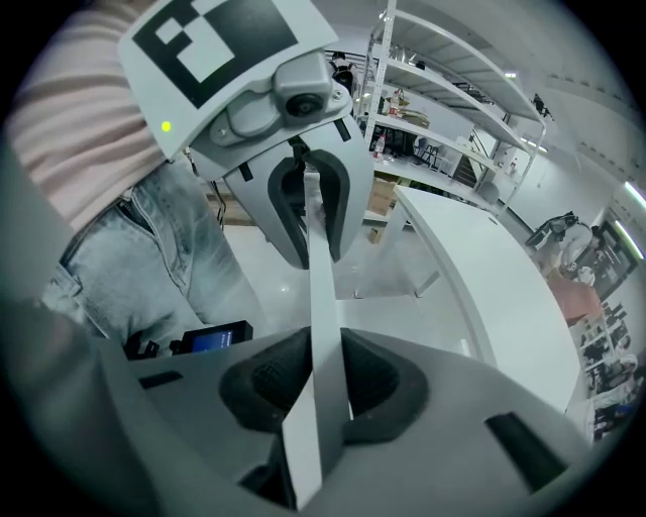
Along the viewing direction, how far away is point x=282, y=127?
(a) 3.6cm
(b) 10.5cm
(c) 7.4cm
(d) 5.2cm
(c) 7.4cm
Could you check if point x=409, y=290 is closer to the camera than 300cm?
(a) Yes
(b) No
(a) Yes
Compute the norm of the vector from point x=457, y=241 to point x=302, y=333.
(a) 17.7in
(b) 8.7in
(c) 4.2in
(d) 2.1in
(a) 17.7in
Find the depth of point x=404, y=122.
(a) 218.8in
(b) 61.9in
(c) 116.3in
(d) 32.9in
(d) 32.9in
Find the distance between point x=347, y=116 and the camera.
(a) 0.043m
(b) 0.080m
(b) 0.080m
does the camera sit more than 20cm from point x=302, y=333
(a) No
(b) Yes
(a) No
